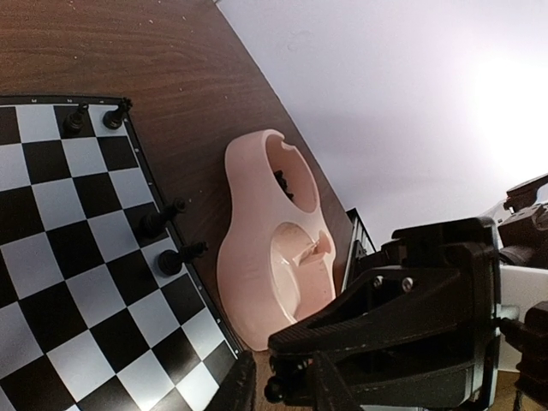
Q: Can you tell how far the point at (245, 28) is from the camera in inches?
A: About 25.7 inches
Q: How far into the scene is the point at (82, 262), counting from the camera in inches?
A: About 5.8 inches
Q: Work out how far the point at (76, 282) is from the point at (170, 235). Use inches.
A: About 3.5 inches
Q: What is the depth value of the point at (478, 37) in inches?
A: About 19.2 inches
